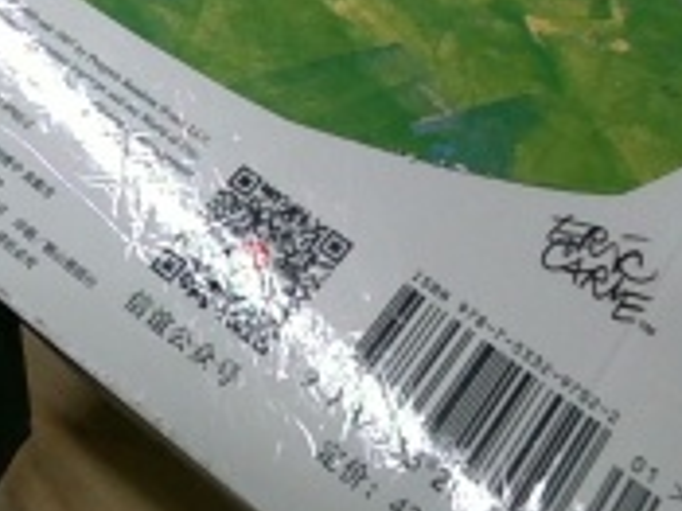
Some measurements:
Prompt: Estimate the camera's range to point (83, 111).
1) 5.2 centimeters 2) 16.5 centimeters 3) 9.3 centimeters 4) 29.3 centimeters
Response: 3

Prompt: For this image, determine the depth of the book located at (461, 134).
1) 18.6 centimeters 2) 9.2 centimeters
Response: 2

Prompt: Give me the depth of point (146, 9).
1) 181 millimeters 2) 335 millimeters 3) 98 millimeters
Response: 3

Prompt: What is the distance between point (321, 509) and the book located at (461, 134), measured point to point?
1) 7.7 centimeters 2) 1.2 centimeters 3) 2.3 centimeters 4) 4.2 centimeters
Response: 4

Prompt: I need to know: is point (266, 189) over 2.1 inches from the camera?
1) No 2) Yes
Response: 2

